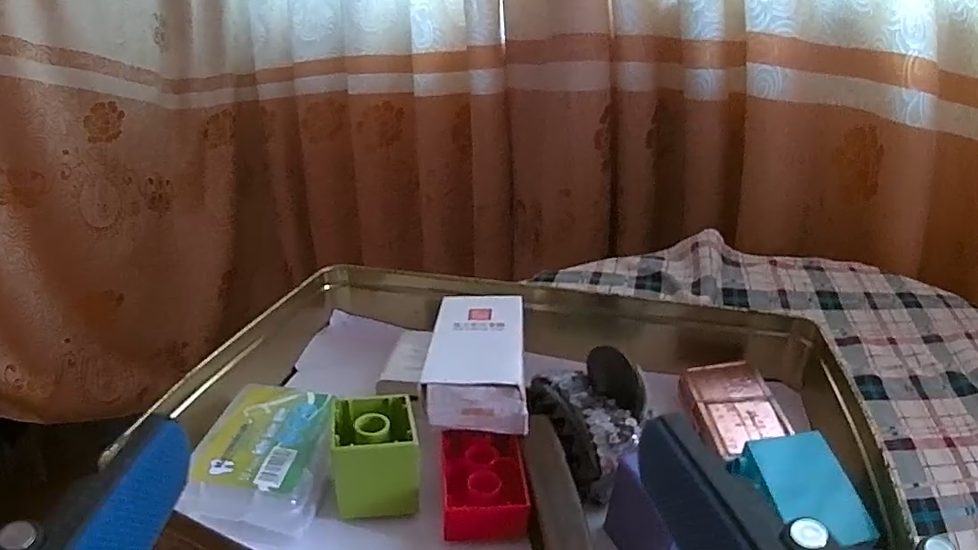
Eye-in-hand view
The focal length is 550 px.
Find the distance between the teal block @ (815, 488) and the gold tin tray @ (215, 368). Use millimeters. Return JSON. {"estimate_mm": 254}
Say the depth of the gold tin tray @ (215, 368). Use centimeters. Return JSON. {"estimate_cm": 23.4}
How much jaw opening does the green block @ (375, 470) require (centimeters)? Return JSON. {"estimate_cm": 3.1}
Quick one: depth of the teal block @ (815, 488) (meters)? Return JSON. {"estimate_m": 0.145}
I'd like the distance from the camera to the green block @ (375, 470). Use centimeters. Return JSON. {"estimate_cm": 18.6}
